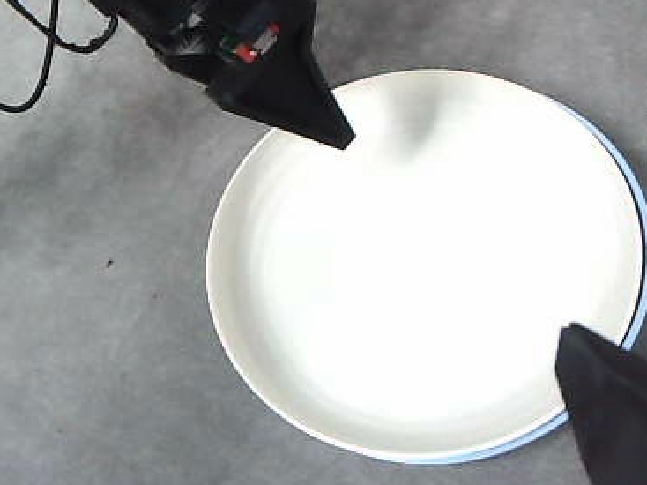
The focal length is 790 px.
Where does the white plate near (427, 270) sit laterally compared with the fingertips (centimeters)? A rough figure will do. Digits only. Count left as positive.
-8
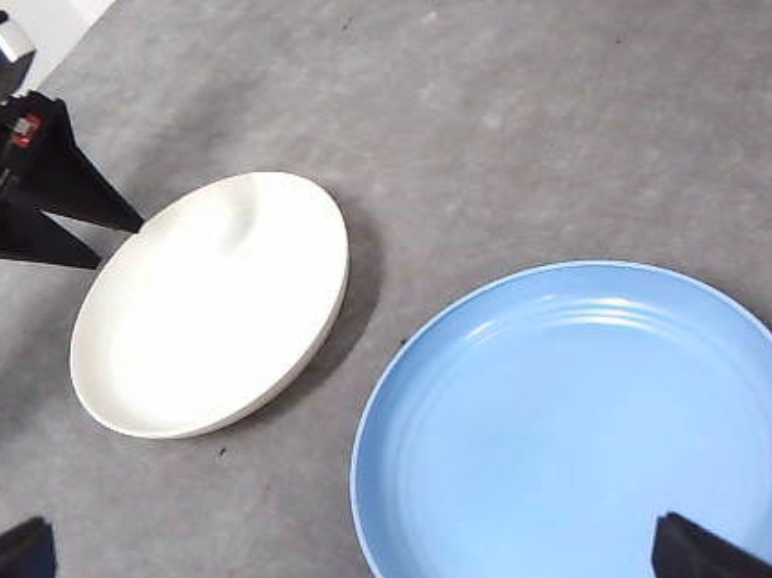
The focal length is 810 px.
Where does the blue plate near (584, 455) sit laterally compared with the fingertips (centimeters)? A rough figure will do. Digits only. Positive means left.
-10
